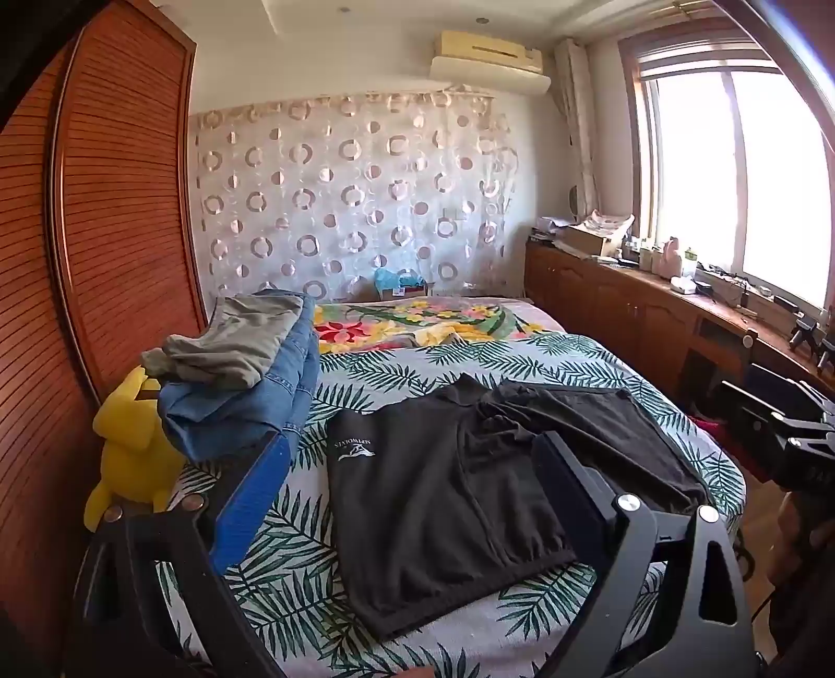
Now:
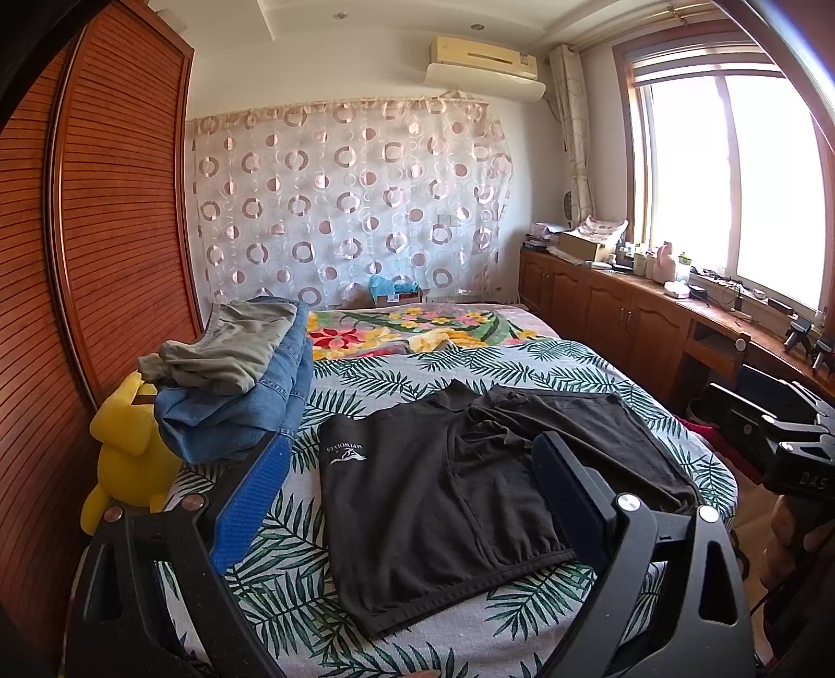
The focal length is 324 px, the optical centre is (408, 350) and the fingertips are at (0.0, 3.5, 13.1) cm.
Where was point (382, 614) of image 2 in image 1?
[391, 615]
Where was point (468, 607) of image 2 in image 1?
[480, 607]
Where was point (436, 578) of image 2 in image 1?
[447, 577]
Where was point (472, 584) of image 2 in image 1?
[483, 583]
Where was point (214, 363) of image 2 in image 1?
[219, 358]
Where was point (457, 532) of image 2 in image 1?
[468, 530]
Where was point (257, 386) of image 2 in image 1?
[262, 380]
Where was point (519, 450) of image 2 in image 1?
[530, 446]
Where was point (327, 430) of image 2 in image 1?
[335, 425]
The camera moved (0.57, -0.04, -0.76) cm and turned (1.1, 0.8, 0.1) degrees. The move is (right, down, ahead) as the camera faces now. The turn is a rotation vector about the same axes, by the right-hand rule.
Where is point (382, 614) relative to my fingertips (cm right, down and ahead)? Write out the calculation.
In image 1: (391, 615)
Lens distortion: too large to triangulate
Estimated depth ≈ 18.2 cm
Right of the camera ≈ -2.0 cm
Down from the camera ≈ 19.8 cm
From the fingertips = (right, down, depth) - fingertips = (-2.0, 19.8, 18.2) - (0.0, 3.5, 13.1) = (-2.0, 16.3, 5.1) cm
Between the fingers? no
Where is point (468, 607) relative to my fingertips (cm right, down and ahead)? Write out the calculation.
In image 1: (480, 607)
Lens distortion: too large to triangulate
Estimated depth ≈ 18.9 cm
Right of the camera ≈ 4.7 cm
Down from the camera ≈ 20.0 cm
From the fingertips = (right, down, depth) - fingertips = (4.7, 20.0, 18.9) - (0.0, 3.5, 13.1) = (4.7, 16.5, 5.8) cm
Between the fingers? no
